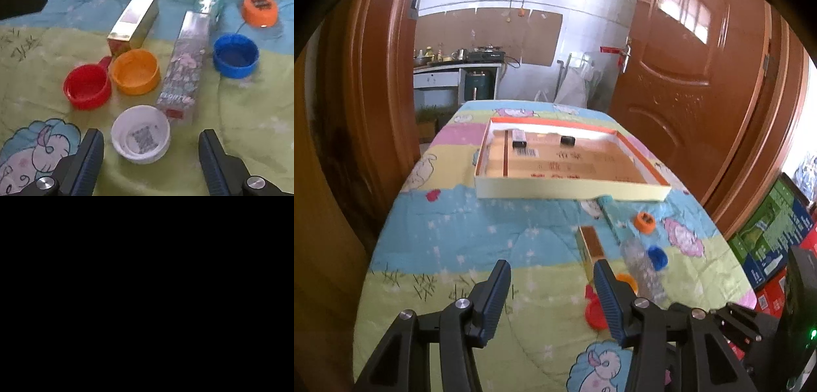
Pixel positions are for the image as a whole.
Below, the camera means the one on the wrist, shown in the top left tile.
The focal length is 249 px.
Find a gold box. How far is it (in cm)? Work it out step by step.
Position in the image: (133, 23)
Opposite edges: (119, 17), (147, 34)
Size in the image = sqrt((147 - 119)^2 + (34 - 17)^2) = 33 px
True size ≈ 2.5 cm
Depth = focal length * true size / size in the image = 249 * 2.5 / 33 = 18.9 cm
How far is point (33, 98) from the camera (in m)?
0.163
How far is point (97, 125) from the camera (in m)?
0.144
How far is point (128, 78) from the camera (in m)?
0.158
